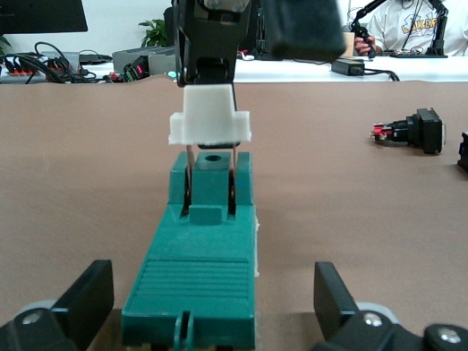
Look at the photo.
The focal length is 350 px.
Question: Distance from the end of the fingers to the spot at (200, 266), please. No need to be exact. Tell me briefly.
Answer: 4 cm, roughly.

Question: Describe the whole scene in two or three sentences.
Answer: A ridged teal plastic device with a white piece at its far end sits on a brown tabletop, with black gripper parts at the bottom corners of the view. A small black device lies on the table to the right. Behind it is a white desk with cables and equipment, and part of a person in a light top is visible at the upper right.

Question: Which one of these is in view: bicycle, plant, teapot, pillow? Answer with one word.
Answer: Plant

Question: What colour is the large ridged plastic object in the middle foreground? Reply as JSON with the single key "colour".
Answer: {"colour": "teal"}

